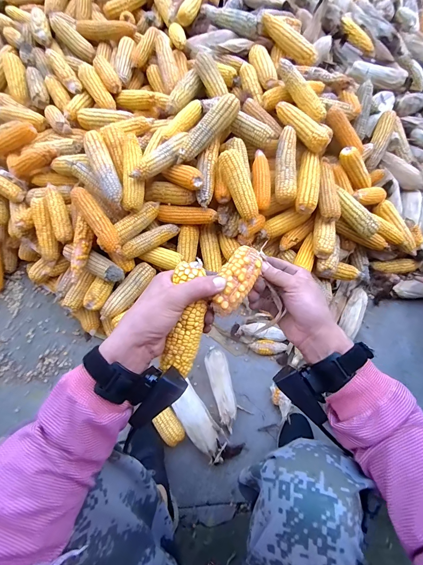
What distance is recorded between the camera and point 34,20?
956mm

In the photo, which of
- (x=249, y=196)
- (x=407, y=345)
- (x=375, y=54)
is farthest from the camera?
(x=375, y=54)

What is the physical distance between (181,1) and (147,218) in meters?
0.81

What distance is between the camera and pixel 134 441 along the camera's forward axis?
0.70m

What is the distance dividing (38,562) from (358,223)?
0.84 m

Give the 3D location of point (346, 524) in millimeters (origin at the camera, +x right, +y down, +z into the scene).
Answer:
(126, 226, 280)

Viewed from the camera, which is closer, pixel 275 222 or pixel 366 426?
pixel 366 426

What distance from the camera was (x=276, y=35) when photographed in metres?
0.89

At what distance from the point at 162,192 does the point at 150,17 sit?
0.68 meters

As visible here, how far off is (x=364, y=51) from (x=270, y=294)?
1061 mm

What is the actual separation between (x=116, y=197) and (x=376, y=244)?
2.276ft

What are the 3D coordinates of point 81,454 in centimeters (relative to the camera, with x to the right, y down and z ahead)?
(-12.3, 16.3, 28.3)

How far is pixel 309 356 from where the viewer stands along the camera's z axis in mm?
354

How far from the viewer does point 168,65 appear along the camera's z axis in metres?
0.89

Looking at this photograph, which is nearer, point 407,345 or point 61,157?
point 61,157

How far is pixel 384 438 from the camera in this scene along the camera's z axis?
0.29m

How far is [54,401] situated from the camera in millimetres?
285

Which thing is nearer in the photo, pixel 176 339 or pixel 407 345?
pixel 176 339

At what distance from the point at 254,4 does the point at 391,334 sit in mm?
1197

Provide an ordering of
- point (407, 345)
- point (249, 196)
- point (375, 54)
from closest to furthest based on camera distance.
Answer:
point (249, 196), point (407, 345), point (375, 54)

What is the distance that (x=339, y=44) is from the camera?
0.97 m

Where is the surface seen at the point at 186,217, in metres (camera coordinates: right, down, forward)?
(-0.064, -0.164, 0.753)

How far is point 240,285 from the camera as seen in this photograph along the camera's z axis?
13.03 inches
